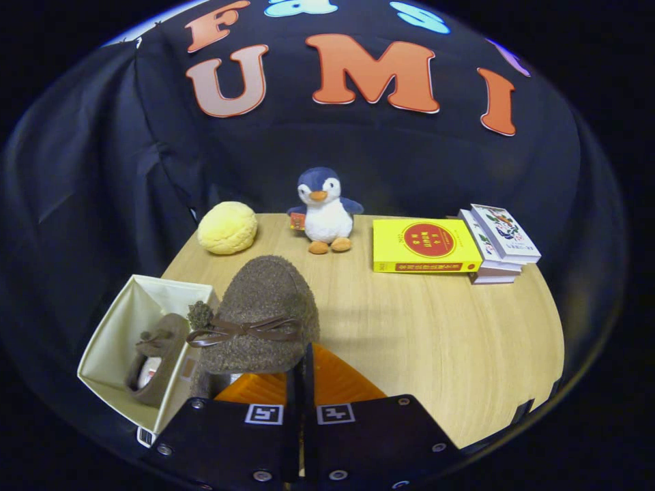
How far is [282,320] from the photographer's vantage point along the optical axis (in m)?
0.13

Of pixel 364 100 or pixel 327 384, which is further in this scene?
pixel 364 100

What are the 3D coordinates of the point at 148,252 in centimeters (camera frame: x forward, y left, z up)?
(72.3, 74.8, -2.6)

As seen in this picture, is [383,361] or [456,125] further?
[456,125]

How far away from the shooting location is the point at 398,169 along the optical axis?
25.13 inches

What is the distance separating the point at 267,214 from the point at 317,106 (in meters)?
0.43

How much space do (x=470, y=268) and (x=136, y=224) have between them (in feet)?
3.73

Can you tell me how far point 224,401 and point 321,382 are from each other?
4.6 centimetres

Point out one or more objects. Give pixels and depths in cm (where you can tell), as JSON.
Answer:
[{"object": "thin brown ribbon bow", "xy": [248, 331], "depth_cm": 11.6}, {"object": "round yellow plush ball", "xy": [227, 228], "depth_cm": 50.3}, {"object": "round light-wood table", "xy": [438, 327], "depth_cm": 38.0}, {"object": "open cream fabric storage box", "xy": [121, 341]}]

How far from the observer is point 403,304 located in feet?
1.41

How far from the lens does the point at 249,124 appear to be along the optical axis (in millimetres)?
604

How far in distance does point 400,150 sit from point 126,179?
98.9 centimetres

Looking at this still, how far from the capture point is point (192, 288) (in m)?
0.28

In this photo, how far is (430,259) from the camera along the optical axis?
464 millimetres

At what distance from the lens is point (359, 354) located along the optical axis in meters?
0.35

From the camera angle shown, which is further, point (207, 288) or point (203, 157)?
point (203, 157)

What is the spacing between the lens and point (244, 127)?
2.007 feet

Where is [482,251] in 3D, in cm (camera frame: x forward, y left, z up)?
(45.5, -38.1, -1.1)
